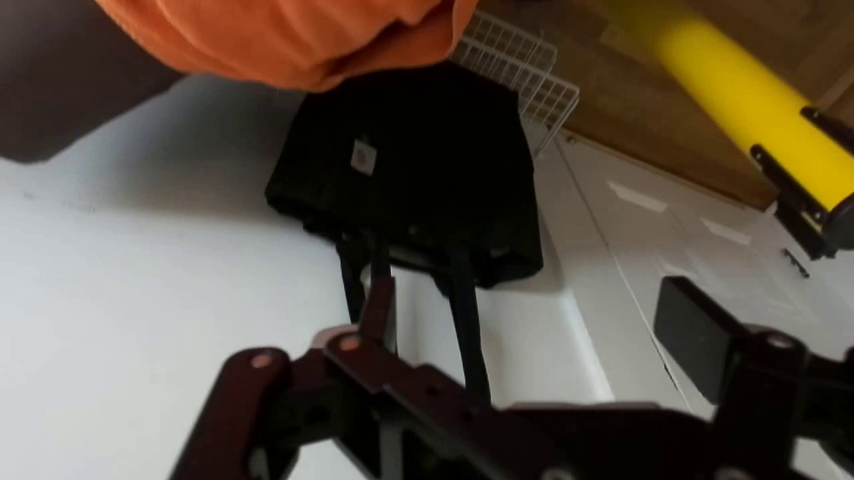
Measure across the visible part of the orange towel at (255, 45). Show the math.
True size ≈ 25.8 cm
Edge pixels: (141, 45), (454, 45)
Size in pixels = 454 - 141 = 313 px
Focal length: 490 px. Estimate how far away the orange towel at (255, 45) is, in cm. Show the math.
Depth = focal length * true size / size in pixels = 490 * 25.8 / 313 = 40.4 cm
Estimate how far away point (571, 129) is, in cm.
132.6
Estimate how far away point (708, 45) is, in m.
0.519
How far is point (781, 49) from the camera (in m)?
1.246
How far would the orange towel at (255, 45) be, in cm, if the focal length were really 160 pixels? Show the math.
Depth = focal length * true size / size in pixels = 160 * 25.8 / 313 = 13.2 cm
